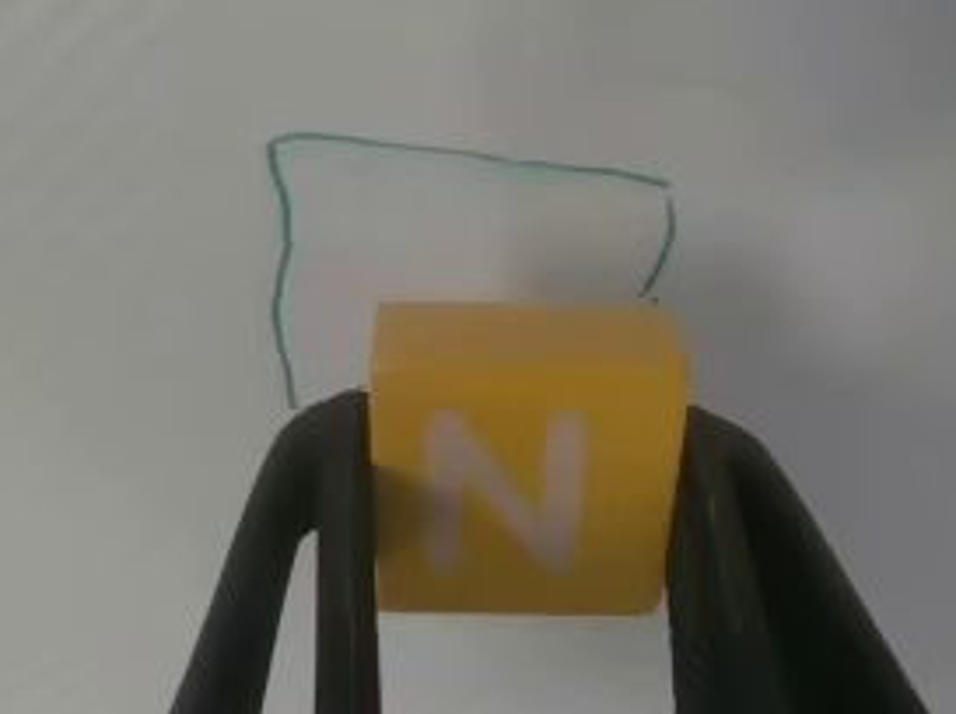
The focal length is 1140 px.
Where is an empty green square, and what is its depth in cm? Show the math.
Pixel: (470, 183)
Endpoints: (281, 267), (656, 267)
Size in the image = 656 − 281 = 375 px
Physical size ≈ 4.8 cm
Distance from the camera = focal length × physical size / size in the image = 1140 × 4.8 / 375 = 14.6 cm
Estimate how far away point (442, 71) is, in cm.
13.3
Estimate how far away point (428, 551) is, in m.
0.117
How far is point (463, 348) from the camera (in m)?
0.109
